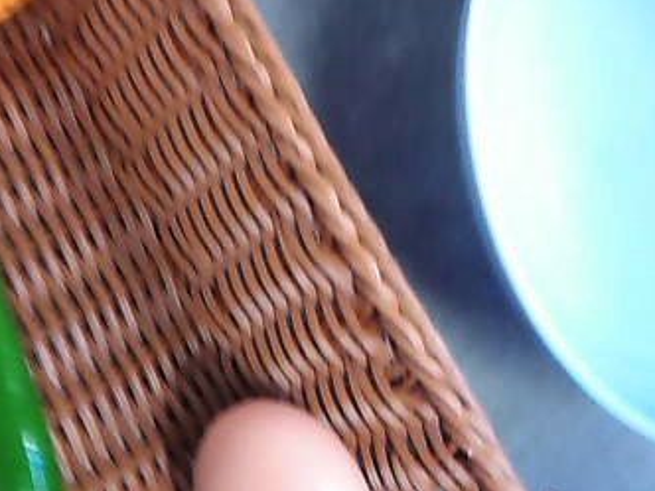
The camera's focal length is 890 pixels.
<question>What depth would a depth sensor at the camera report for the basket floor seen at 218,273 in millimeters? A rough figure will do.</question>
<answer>The depth is 259mm.</answer>
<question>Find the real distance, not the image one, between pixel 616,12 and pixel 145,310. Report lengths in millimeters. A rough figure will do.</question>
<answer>About 239mm apart.</answer>
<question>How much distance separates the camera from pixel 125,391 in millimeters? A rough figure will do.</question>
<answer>252mm or so.</answer>
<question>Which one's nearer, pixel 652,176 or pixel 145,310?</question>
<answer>The closer one is pixel 145,310.</answer>
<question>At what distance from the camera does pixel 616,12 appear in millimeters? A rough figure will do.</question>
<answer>379mm from the camera.</answer>
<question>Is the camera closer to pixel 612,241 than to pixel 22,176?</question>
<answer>No</answer>
